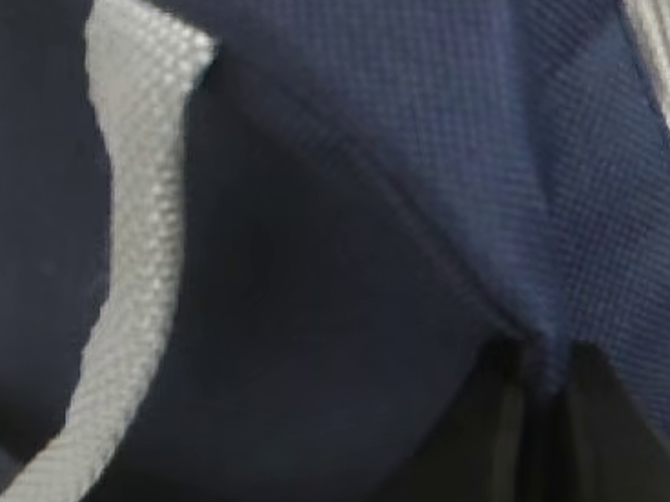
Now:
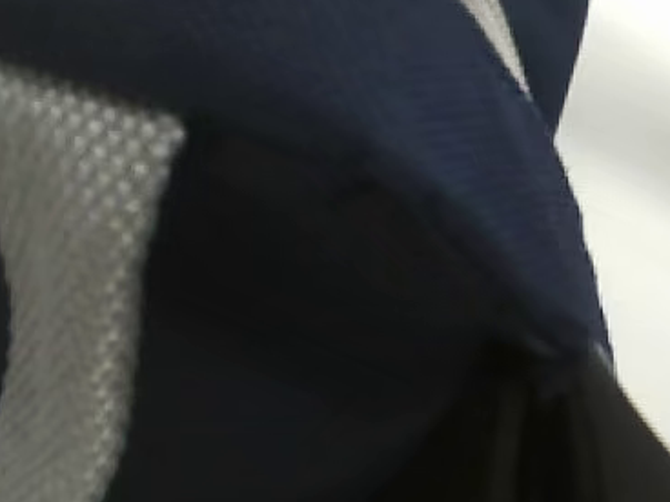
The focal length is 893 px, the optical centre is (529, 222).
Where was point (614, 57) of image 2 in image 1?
out of view
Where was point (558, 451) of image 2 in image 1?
on the gripper
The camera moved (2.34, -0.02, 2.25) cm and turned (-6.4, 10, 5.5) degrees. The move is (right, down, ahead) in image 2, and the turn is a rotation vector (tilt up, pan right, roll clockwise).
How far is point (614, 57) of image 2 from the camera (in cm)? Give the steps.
Same point in image 1: out of view, so can't triangulate
Depth by eye: about 51.3 cm
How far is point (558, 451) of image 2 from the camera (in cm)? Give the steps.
Same point in image 1: it moves with the camera, so can't triangulate
Depth by eye: about 9.5 cm
